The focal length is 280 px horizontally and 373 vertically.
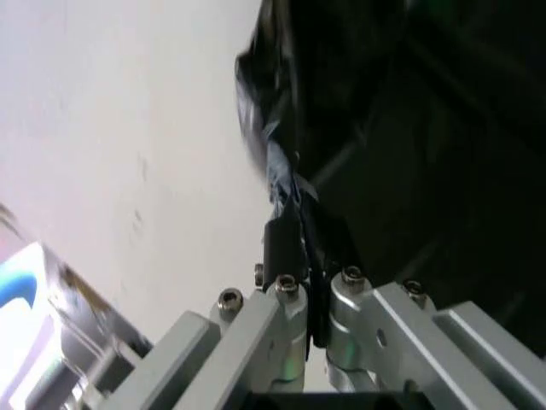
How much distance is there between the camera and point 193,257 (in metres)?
0.495

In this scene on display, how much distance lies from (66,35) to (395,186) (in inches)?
17.78

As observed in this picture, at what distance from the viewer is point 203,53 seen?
319mm

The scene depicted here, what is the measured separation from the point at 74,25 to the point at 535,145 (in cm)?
51.4

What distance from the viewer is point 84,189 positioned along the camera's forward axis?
0.534 metres

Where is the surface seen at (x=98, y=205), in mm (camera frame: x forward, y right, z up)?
(542, -335, 1)

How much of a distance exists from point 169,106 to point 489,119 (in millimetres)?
347

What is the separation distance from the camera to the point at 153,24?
1.076ft

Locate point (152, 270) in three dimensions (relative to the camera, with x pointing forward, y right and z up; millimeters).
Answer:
(570, -240, -99)

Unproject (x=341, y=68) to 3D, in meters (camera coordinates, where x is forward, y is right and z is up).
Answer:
(0.209, 0.056, 0.078)

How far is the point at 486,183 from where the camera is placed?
223 millimetres

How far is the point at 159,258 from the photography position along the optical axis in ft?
1.771

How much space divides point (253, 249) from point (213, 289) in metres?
0.140

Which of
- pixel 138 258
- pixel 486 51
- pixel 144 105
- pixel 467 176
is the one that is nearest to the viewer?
pixel 486 51

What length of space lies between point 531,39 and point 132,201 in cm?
52.6

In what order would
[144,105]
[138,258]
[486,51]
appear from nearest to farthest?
1. [486,51]
2. [144,105]
3. [138,258]

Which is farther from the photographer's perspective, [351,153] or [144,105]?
[144,105]

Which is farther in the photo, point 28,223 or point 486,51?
point 28,223

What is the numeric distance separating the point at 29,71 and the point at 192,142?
1.004ft

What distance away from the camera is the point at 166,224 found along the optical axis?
0.484m

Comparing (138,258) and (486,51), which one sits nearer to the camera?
(486,51)

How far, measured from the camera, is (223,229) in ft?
1.419

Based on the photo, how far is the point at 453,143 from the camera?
0.722 ft
